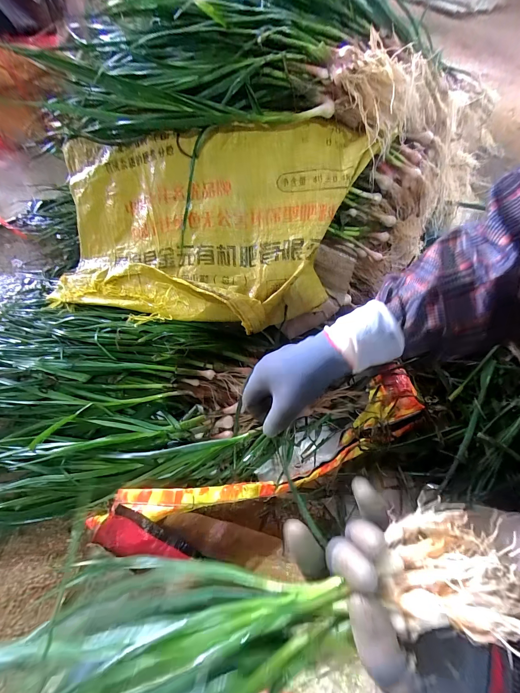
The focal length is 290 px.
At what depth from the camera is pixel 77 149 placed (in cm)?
46.3

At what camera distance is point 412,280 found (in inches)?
11.21

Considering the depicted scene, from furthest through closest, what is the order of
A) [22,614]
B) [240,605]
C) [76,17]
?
1. [76,17]
2. [22,614]
3. [240,605]

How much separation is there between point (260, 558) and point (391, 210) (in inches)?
20.66

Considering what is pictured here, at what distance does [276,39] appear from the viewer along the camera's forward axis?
356 millimetres

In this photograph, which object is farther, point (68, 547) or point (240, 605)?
point (68, 547)

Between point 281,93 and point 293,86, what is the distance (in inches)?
0.75

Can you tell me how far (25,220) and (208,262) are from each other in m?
0.469

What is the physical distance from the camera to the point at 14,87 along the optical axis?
0.724 m

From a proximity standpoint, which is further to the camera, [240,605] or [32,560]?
[32,560]

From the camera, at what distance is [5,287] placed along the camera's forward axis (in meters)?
0.587

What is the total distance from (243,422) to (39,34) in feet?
4.186

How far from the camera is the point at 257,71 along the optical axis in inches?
14.47

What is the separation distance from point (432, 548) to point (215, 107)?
0.513m

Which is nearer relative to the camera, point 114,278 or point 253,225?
point 253,225

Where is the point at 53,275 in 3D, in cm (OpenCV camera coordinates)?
(-42.8, -14.7, 60.0)

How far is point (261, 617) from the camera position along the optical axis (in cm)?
18.6

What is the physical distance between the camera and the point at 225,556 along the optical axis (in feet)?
1.252

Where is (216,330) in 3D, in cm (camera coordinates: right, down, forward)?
(-6.5, -2.5, 43.6)

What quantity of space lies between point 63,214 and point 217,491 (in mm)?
601

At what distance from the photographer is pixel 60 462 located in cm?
39.3

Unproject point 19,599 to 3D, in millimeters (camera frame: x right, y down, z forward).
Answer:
(-291, 306, 349)

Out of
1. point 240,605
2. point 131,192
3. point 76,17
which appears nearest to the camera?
point 240,605
